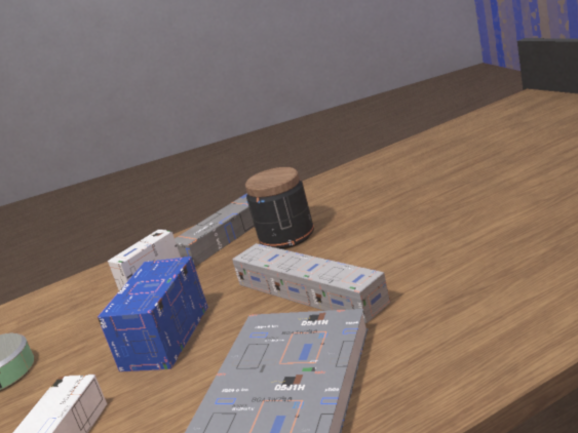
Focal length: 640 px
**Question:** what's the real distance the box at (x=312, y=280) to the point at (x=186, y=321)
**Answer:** 16 cm

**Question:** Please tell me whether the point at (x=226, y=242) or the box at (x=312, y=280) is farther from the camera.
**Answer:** the point at (x=226, y=242)

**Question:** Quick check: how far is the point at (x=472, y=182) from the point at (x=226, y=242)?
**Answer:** 39 cm

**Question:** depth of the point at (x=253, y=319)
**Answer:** 72 cm

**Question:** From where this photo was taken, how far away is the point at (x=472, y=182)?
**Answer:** 98 cm

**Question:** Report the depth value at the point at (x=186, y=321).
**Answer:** 76 cm

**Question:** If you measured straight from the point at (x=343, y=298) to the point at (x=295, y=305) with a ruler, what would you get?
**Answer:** 8 cm

